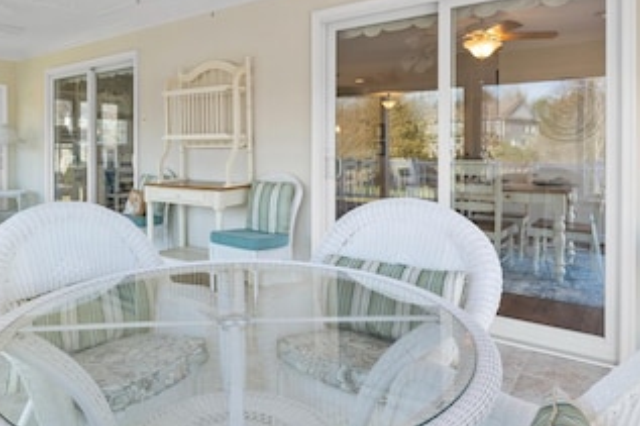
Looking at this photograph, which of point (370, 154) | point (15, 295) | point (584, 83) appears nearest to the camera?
point (15, 295)

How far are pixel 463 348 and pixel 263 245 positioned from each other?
7.97ft

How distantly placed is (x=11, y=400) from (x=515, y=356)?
8.67 feet

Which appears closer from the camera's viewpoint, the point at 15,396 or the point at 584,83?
the point at 15,396

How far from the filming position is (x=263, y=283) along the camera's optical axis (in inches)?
76.1

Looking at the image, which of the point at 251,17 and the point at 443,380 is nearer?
the point at 443,380

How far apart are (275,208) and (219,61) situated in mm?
1436

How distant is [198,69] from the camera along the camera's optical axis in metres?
4.33

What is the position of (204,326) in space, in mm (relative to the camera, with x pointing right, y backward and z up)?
(-392, -1653, -368)

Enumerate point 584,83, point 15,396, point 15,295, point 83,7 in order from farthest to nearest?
1. point 83,7
2. point 584,83
3. point 15,295
4. point 15,396

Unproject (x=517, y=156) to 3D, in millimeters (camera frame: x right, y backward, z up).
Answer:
(1155, -3175, 354)

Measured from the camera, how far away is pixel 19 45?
5765 mm

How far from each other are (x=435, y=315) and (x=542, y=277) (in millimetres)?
1984

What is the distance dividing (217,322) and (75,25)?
4.65 metres

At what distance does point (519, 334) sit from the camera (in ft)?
10.3

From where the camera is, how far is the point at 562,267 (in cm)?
317

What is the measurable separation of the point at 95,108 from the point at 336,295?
491 cm

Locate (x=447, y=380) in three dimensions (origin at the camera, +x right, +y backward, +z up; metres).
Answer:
(0.26, -1.14, -0.35)

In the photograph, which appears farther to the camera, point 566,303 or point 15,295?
point 566,303

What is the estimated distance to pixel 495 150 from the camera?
3228mm

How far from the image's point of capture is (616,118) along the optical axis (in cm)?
278

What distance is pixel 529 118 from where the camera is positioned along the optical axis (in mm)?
3107

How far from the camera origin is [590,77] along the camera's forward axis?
2913 mm
